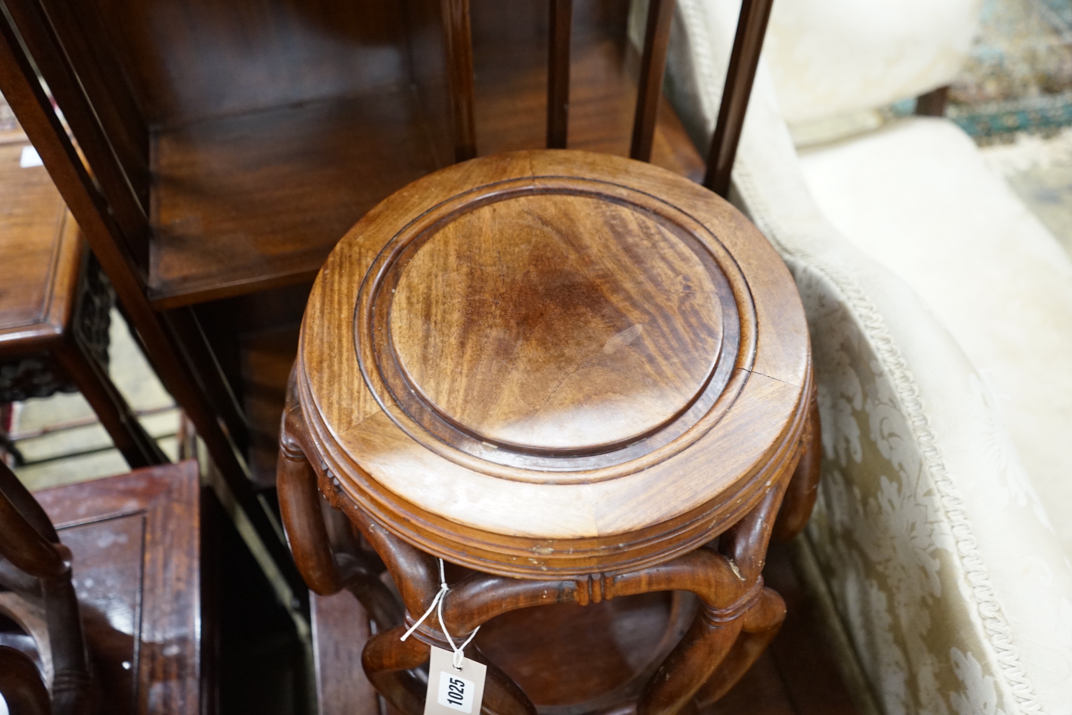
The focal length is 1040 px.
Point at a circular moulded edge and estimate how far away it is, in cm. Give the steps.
Position in the image: (526, 462)
Edges: (356, 346), (752, 340)
Apparent size = sqrt((752 - 356)^2 + (346 - 340)^2) = 396 px
Real size ≈ 27.5 cm
Depth = focal length * real size / apparent size = 1040 * 27.5 / 396 = 72.2 cm
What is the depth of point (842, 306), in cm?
90.5
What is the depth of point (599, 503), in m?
0.65
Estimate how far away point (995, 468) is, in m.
0.80
